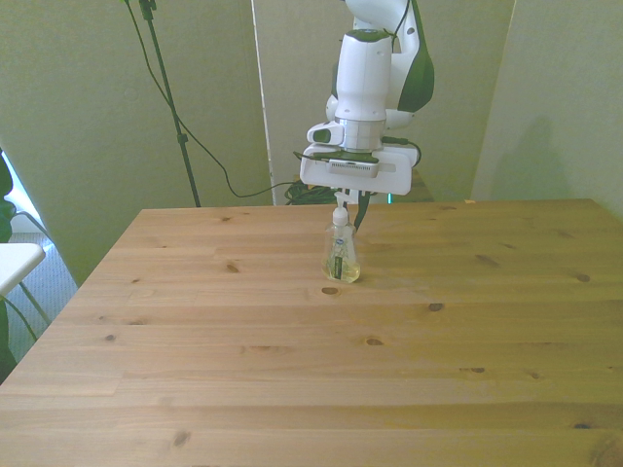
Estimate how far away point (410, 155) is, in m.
0.648
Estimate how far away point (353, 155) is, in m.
0.644
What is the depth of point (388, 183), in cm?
66.3
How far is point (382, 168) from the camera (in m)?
0.658
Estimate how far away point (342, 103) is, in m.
0.618
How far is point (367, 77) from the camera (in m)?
0.579
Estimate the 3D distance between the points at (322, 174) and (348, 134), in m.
0.094
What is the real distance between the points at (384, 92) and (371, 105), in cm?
2.9
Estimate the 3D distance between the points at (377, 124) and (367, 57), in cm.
9.9
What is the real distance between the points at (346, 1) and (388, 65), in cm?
29.3
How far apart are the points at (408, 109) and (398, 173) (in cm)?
12.8
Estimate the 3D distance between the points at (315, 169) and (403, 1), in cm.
36.0
